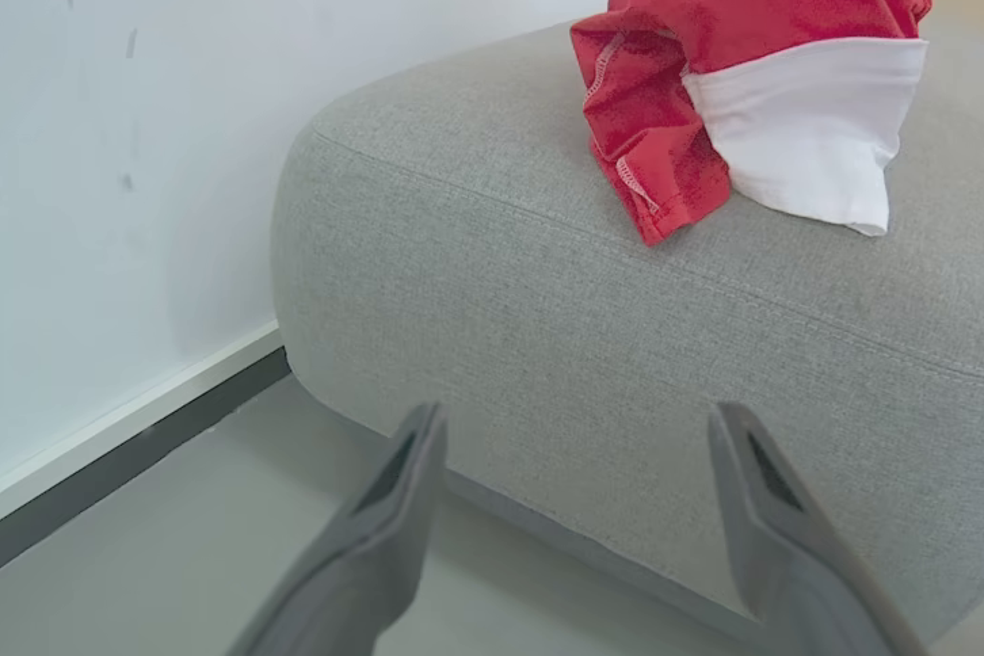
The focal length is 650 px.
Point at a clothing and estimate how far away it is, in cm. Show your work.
Pixel: (750, 52)
Edge pixels: (580, 64), (920, 64)
Size in the image = 920 − 580 = 340 px
Real size ≈ 19.1 cm
Depth = focal length × real size / size in the image = 650 × 19.1 / 340 = 36.5 cm
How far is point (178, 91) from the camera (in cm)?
46.8
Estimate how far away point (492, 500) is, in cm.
50.1
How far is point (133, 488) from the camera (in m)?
0.548
